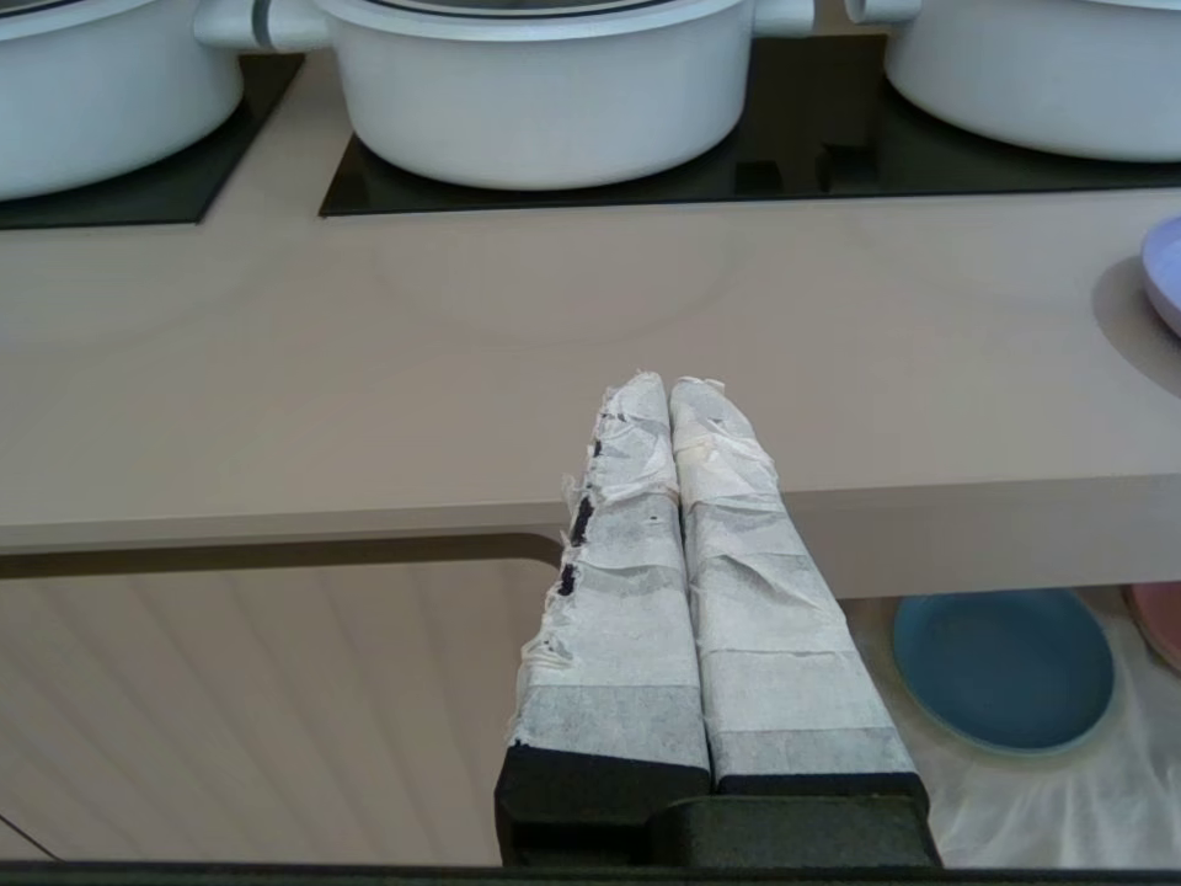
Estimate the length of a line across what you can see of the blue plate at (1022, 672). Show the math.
Real size ≈ 18.6 cm
Edges: (904, 679), (1114, 667)
Size in pixels = √((1114 − 904)² + (679 − 667)²) = 210 px
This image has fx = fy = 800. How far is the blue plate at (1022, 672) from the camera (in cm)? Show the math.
Distance from the camera = focal length × real size ÷ size in pixels = 800 × 18.6 ÷ 210 = 70.9 cm
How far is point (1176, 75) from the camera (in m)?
0.530
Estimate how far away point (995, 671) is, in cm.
74.9
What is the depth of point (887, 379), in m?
0.414
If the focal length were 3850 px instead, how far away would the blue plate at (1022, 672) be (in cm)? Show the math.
Distance from the camera = focal length × real size ÷ size in pixels = 3850 × 18.6 ÷ 210 = 341.0 cm
